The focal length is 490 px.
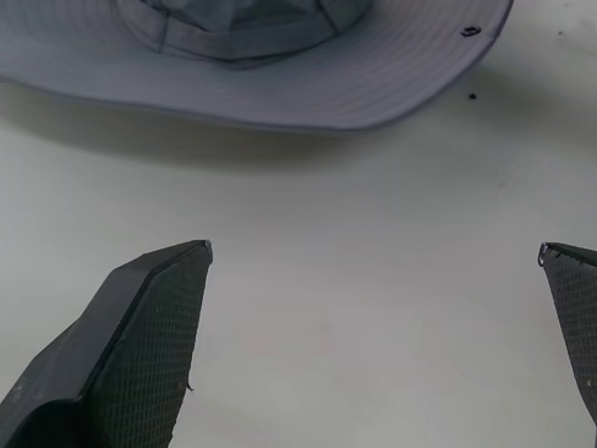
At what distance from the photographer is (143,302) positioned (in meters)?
0.070

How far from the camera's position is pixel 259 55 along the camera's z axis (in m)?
0.278

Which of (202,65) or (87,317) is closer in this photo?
(87,317)

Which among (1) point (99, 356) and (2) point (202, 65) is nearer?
(1) point (99, 356)

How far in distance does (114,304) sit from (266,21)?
0.235 m

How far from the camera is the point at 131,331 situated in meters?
0.066

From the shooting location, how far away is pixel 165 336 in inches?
3.05

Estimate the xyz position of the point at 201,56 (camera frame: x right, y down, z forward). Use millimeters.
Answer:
(-56, -96, 280)

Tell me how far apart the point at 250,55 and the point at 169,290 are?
0.225 meters

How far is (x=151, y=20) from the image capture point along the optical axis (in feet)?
0.921

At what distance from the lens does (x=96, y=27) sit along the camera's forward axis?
28.2 cm

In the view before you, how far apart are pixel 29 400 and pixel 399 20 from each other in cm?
29.2

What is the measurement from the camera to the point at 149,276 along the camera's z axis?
7.6cm

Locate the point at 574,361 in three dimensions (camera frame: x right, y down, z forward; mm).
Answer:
(52, 26, 87)

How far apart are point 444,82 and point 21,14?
23.1 cm

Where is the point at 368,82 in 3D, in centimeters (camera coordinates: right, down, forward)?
(3.6, -7.3, 24.5)

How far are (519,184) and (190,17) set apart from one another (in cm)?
20.7

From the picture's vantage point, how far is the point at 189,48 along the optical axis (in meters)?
0.280

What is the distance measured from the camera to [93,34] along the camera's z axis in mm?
278

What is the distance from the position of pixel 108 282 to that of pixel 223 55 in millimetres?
225
